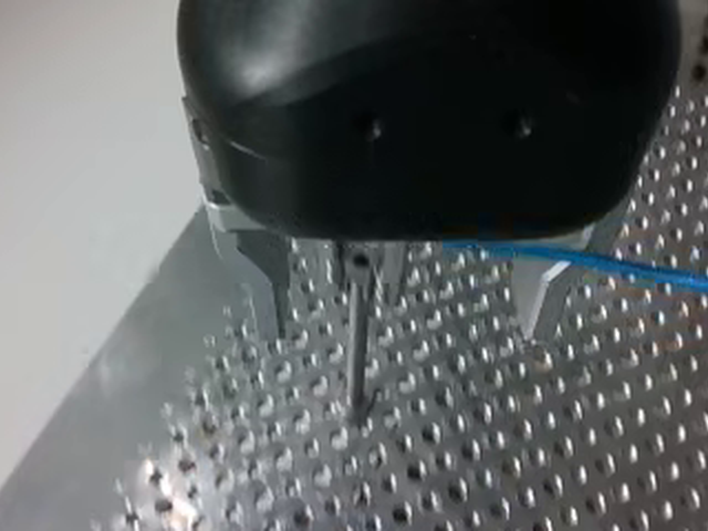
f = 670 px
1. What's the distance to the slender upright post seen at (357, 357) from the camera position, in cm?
approximately 28.9 centimetres
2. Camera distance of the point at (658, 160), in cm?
approximately 42.8 centimetres
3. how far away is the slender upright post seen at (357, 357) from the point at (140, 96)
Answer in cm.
approximately 27.7 centimetres
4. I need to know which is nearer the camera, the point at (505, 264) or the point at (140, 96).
the point at (505, 264)
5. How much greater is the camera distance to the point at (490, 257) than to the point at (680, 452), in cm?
approximately 6.2 centimetres
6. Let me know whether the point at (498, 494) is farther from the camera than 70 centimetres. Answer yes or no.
no
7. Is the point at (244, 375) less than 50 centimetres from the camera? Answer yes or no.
yes
